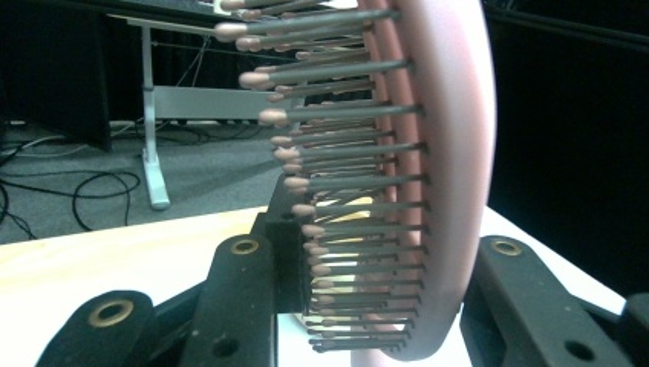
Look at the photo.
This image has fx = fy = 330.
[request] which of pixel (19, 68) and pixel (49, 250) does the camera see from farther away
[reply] Pixel (19, 68)
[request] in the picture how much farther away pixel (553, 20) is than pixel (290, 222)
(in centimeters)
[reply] 99.2 cm
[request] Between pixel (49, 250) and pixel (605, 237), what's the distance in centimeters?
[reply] 136.4 cm
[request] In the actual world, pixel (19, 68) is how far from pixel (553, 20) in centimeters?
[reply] 207.6 cm
